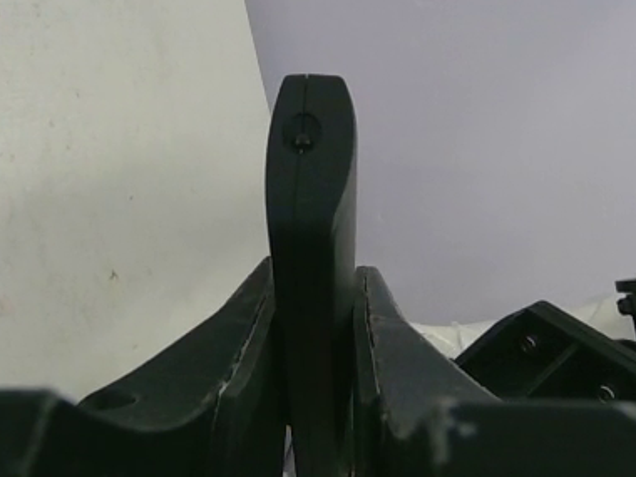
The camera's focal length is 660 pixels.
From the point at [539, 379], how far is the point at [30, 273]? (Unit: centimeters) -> I'd say 26 cm.
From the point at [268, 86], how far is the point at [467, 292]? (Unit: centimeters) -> I'd say 37 cm.
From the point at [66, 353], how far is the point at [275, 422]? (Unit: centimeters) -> I'd say 29 cm.
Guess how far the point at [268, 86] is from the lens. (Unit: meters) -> Roughly 0.83 m from the viewpoint.
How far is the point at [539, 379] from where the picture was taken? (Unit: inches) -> The camera is 8 in from the point at [539, 379].
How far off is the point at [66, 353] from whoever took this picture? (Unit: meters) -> About 0.37 m.
